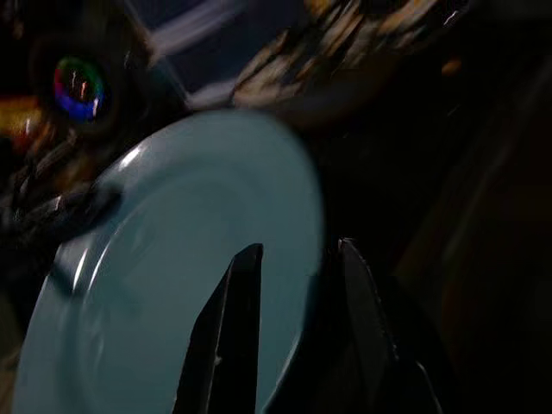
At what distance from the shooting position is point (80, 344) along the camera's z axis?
0.639ft

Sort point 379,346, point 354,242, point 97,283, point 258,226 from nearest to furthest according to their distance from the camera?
point 379,346 → point 354,242 → point 258,226 → point 97,283

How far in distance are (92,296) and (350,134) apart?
19.9cm

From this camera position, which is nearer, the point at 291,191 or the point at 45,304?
the point at 291,191

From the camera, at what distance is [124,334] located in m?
0.181

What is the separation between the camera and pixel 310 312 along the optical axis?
0.376 ft

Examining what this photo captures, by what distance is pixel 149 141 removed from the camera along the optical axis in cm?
23.7

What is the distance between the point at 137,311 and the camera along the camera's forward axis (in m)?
0.183

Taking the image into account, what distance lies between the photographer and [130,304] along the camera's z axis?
0.188m

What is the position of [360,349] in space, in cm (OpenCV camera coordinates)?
(2.0, 3.4, 7.8)

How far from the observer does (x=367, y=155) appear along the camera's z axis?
0.230 meters

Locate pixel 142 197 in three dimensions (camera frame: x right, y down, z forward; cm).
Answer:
(-8.4, 0.0, 22.6)

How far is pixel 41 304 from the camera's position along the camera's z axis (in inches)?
8.88

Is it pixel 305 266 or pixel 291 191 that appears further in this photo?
pixel 291 191

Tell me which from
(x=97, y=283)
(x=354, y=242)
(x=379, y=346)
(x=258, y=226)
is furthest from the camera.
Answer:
(x=97, y=283)

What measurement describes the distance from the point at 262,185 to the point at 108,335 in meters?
0.116

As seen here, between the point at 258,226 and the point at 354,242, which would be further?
the point at 258,226

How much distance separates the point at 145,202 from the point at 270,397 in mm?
153

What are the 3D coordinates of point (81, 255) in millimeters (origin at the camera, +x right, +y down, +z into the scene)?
(-131, 40, 238)

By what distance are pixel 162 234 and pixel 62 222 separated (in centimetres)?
9.7

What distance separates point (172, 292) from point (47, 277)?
0.118 m

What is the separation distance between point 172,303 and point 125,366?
42 millimetres

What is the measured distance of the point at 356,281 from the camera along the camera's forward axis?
9.0 centimetres
